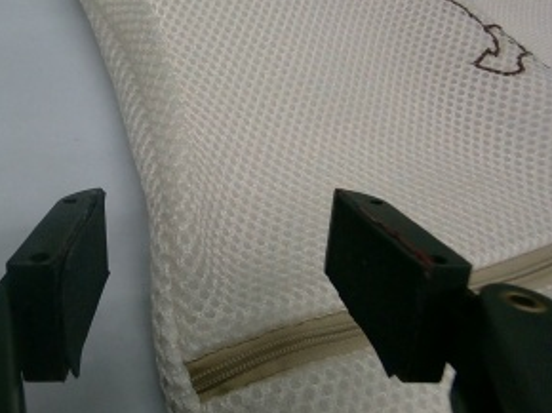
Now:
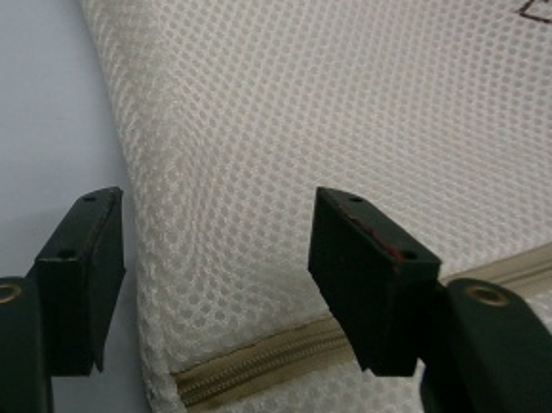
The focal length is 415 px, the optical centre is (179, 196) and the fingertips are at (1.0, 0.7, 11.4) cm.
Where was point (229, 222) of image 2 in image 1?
[233, 232]
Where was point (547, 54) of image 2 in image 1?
[499, 98]
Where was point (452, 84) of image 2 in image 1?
[422, 122]
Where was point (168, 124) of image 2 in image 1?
[179, 143]
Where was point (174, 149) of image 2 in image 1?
[185, 165]
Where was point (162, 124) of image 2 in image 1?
[174, 143]
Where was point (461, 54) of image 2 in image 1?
[428, 96]
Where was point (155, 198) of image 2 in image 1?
[168, 206]
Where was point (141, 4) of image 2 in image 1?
[154, 43]
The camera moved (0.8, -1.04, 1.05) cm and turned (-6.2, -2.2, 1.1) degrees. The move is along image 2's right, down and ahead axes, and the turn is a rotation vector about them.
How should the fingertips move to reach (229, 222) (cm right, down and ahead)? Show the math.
In image 1: (233, 232)
Lens distortion: small
Without the rotation = (233, 232) rotated by (6.2, 2.2, -1.1) degrees = (249, 186)
Shift in y = 186 - 222 = -36 px
Pixels from centre = 186 - 196 = -10 px
Depth = (focal length · move down - pixels from centre · move ahead) / shift = (415 · (-1.04) - (-10) · 1.05) / (-36) = (-431.6 - (-10.5)) / (-36) = -421.1 / (-36) = 11.7 cm
Right of the camera = (x - centre x) · depth / focal length = (229 - 179) · 11.7 / 415 = 1.4 cm
Down from the camera = (y - centre y) · depth / focal length = (222 - 196) · 11.7 / 415 = 0.7 cm
Offset = (right, down, depth) - fingertips = (1.4, 0.7, 11.7) - (1.0, 0.7, 11.4) = (0.4, 0.0, 0.3) cm
Between the fingers? yes
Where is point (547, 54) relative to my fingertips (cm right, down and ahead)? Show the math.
In image 1: (499, 98)
Lens distortion: small
Without the rotation = (499, 98) rotated by (6.2, 2.2, -1.1) degrees = (534, 38)
Shift in y = 38 - 54 = -16 px
Pixels from centre = 38 - 196 = -158 px
Depth = (focal length · move down - pixels from centre · move ahead) / shift = (415 · (-1.04) - (-158) · 1.05) / (-16) = (-431.6 - (-165.9)) / (-16) = -265.7 / (-16) = 16.6 cm
Right of the camera ≈ 14.9 cm
Down from the camera ≈ -5.8 cm
Offset = (right, down, depth) - fingertips = (14.9, -5.8, 16.6) - (1.0, 0.7, 11.4) = (13.9, -6.5, 5.2) cm
Between the fingers? no
